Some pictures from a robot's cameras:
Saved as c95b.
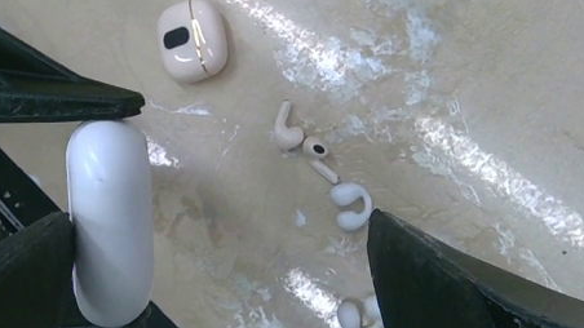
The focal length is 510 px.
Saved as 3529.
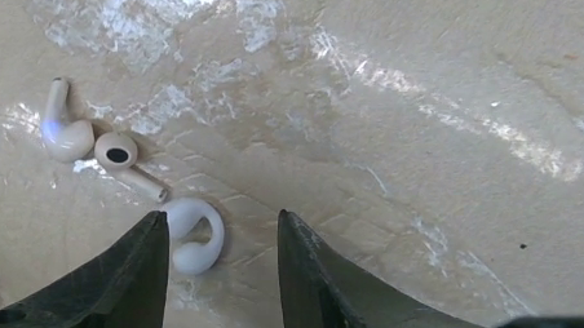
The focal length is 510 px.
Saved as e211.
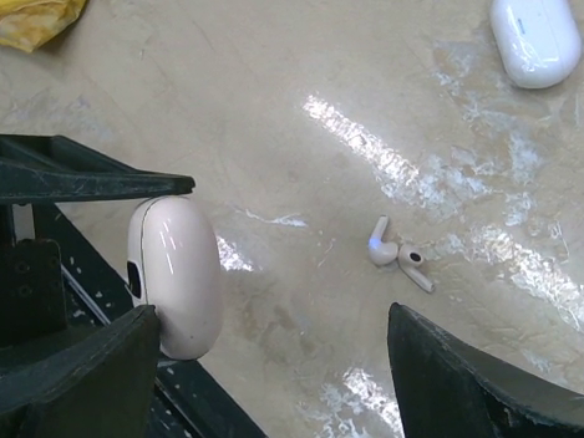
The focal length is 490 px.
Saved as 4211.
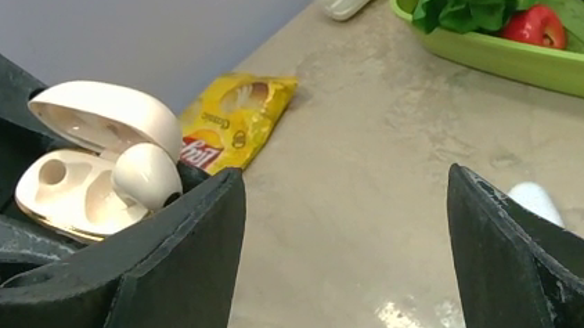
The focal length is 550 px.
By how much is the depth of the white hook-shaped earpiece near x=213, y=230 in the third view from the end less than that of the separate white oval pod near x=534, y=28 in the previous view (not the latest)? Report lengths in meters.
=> 0.087 m.
